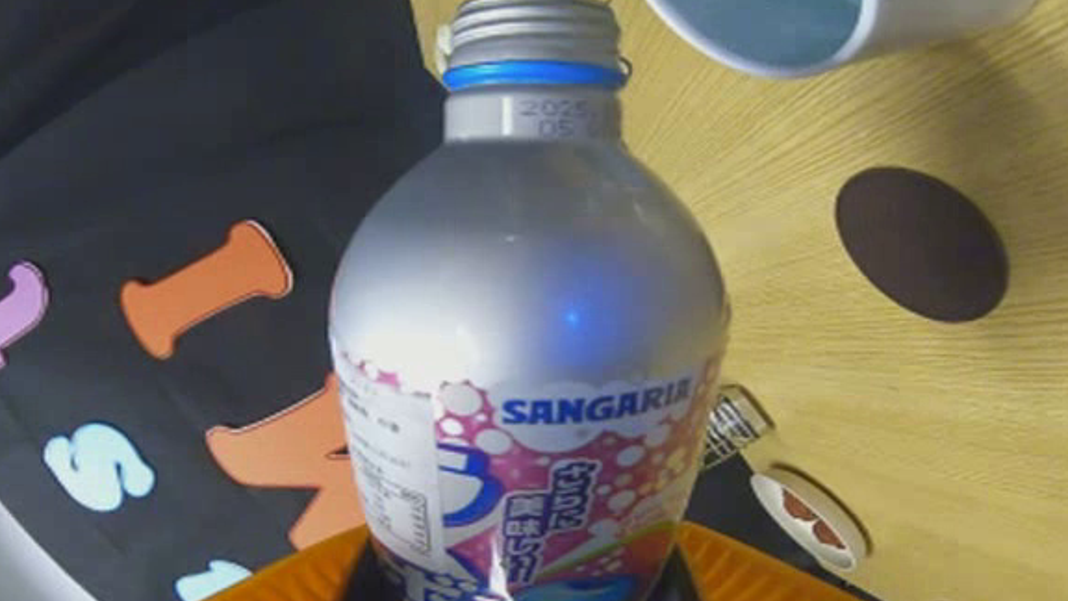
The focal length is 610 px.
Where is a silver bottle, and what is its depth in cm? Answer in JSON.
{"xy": [529, 312], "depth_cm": 7.4}
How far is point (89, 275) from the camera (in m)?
0.701
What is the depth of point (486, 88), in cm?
8.3
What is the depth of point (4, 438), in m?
0.692
